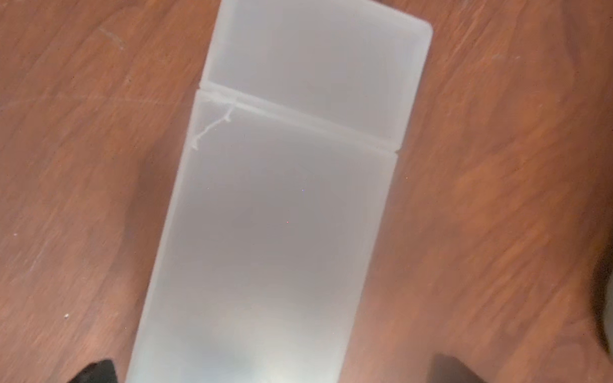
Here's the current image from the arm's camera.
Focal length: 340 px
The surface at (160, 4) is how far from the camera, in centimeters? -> Depth: 11.9 cm.
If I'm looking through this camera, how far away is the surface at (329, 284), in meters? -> Close to 0.119 m.
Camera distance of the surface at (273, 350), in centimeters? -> I'd estimate 11.6 cm.
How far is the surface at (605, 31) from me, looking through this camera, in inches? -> 6.4 in from the camera.
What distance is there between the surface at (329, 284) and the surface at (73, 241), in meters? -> I get 0.096 m.
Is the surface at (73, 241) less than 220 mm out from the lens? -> Yep.
